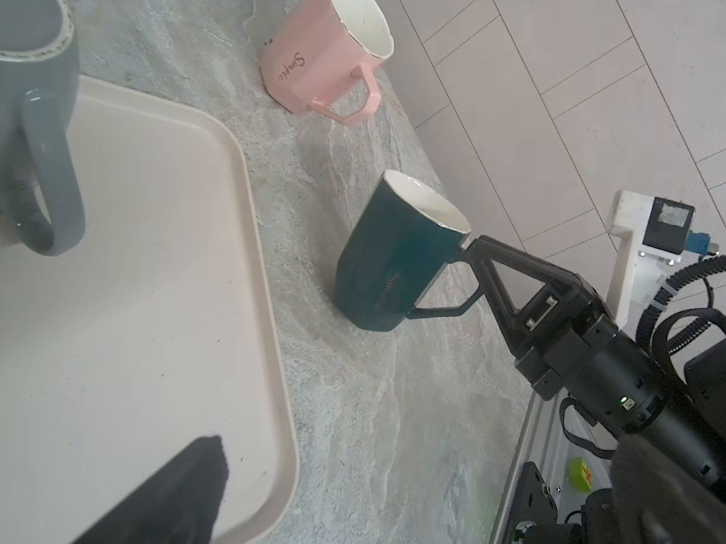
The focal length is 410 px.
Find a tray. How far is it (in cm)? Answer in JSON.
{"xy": [37, 375], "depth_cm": 19.6}
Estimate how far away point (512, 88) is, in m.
0.617
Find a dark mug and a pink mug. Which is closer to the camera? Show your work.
Dark mug: at (408, 236), depth ≈ 30.5 cm
Pink mug: at (334, 41), depth ≈ 33.7 cm
Compare the depths: 30.5 < 33.7
Closer to the camera: dark mug
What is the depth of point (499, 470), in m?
0.460
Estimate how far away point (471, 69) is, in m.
0.635
